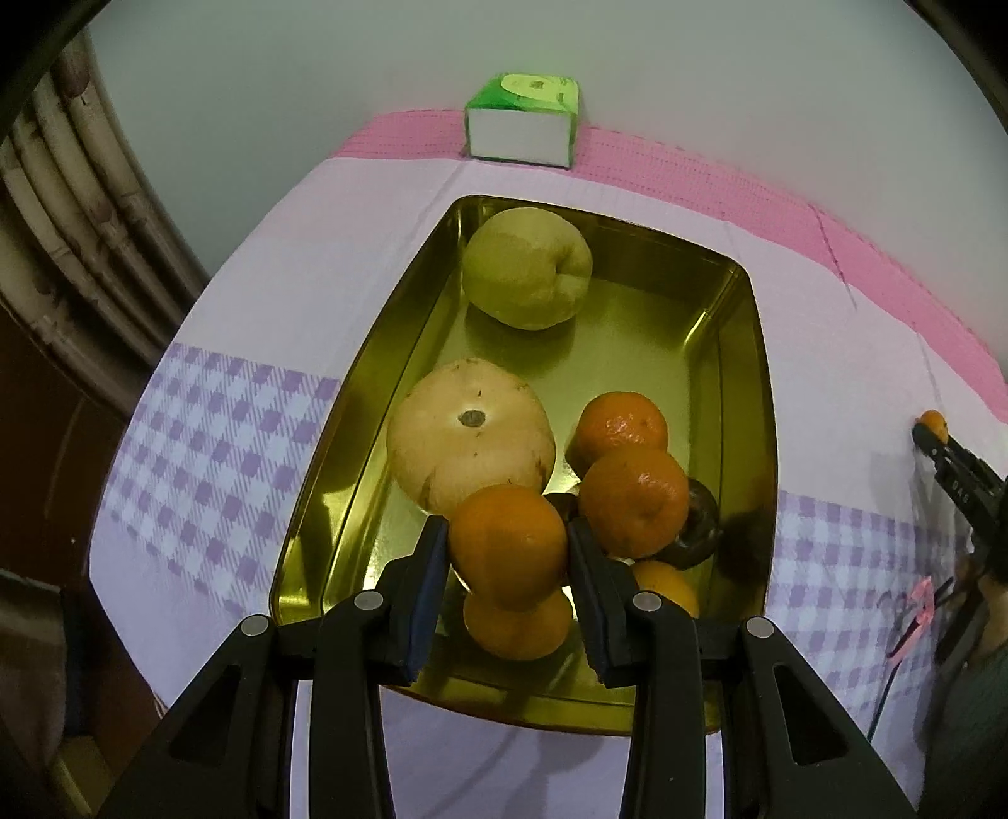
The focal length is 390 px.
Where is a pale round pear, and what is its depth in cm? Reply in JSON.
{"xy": [469, 434], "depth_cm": 13.5}
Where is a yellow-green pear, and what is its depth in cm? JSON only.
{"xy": [526, 268], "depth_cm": 16.5}
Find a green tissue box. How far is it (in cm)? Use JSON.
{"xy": [522, 120], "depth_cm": 25.2}
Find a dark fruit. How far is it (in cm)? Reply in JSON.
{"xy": [700, 523], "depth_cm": 14.4}
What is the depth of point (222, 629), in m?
0.138
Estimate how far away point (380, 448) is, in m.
0.180
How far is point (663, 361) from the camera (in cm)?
20.5
